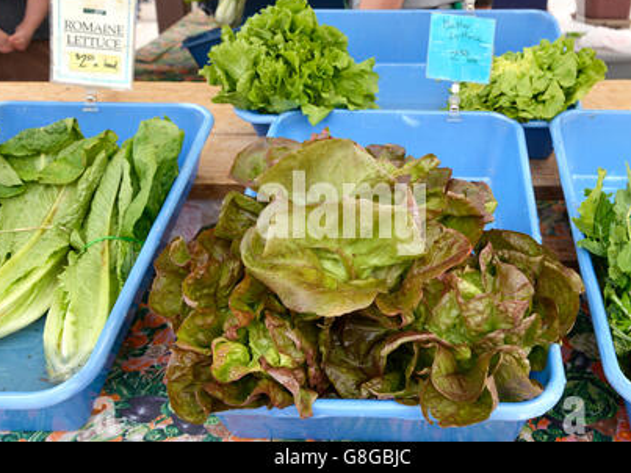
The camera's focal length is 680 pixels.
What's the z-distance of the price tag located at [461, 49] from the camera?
It's 132.7cm away.
